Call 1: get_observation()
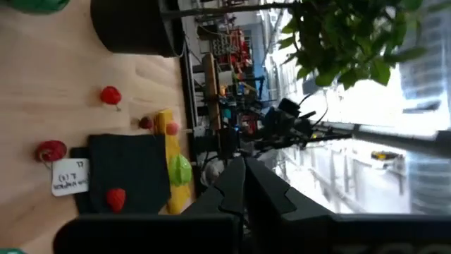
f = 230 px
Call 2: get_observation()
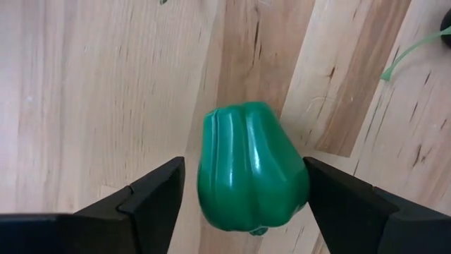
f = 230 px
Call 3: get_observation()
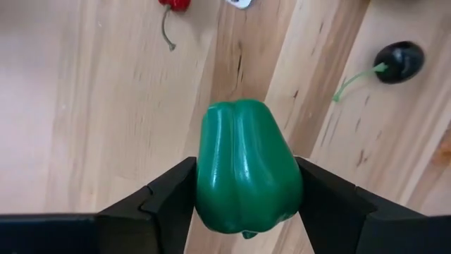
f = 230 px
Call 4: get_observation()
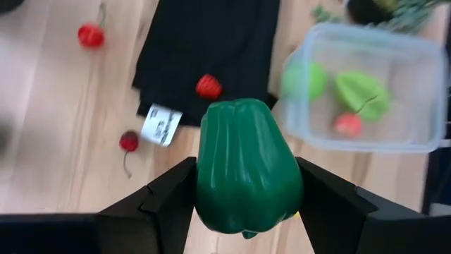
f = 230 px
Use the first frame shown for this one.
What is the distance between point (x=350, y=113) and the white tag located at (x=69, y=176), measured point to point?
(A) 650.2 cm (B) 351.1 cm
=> B
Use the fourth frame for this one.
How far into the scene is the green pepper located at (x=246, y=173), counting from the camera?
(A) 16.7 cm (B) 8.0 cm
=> B
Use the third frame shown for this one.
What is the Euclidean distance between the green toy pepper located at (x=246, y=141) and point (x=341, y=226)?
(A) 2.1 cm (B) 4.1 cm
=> B
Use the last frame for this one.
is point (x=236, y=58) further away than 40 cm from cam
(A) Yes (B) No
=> B
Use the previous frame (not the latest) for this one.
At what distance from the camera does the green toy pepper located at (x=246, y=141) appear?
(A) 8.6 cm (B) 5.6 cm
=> A
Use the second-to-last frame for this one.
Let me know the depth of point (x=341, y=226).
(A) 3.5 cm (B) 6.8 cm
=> B
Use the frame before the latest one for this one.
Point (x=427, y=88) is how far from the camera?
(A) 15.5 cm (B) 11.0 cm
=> A
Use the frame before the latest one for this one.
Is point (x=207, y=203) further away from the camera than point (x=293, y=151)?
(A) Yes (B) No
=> B
